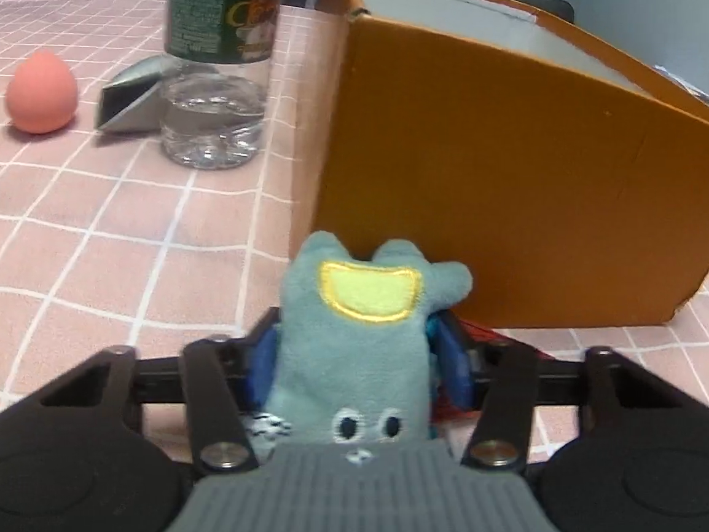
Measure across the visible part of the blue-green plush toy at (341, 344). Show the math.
True size ≈ 4.5 cm
Opposite edges: (279, 334), (434, 361)
Apparent size = √((434 - 279)² + (361 - 334)²) = 157 px
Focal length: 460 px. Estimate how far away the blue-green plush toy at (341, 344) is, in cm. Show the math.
Depth = focal length × true size / apparent size = 460 × 4.5 / 157 = 13.2 cm
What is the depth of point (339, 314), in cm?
13.0
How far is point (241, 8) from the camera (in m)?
0.20
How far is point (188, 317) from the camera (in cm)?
15.7
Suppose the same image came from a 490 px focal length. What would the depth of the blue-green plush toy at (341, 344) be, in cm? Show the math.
Depth = focal length × true size / apparent size = 490 × 4.5 / 157 = 14.0 cm
